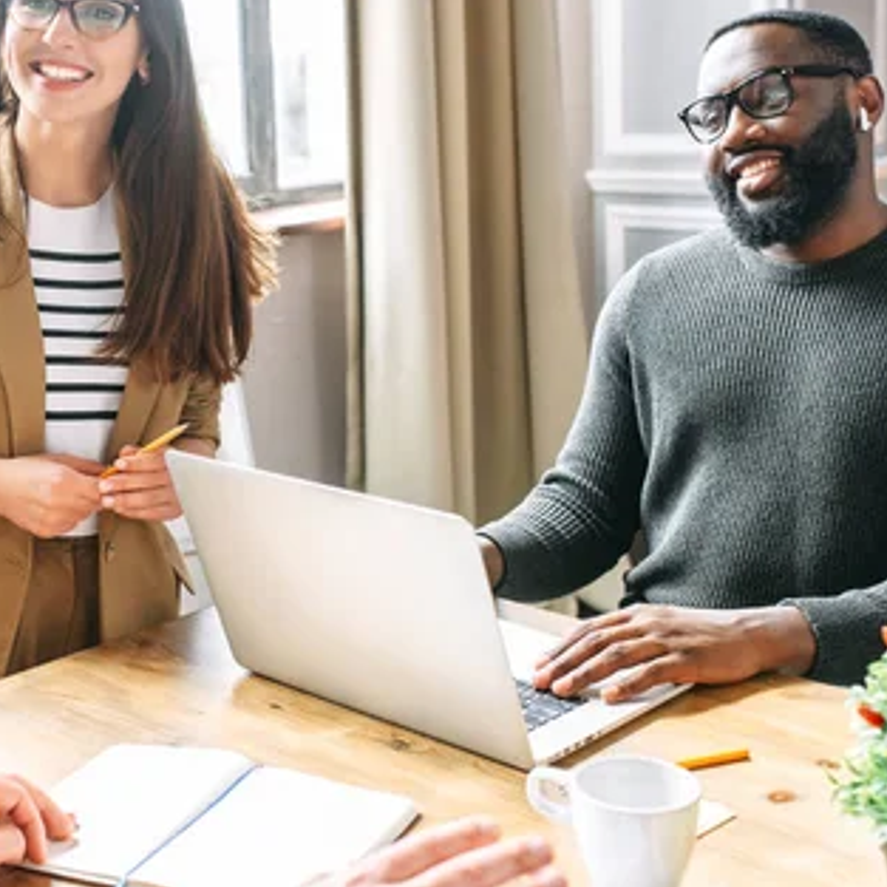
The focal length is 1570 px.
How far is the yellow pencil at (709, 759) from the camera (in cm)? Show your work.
Edges: (678, 765), (750, 752)
Physical span across the line of sight ≈ 5.8 cm
Span in the image = √((750 − 678)² + (765 − 752)²) = 73 px
Depth = focal length × physical span / span in the image = 1570 × 5.8 / 73 = 124.7 cm
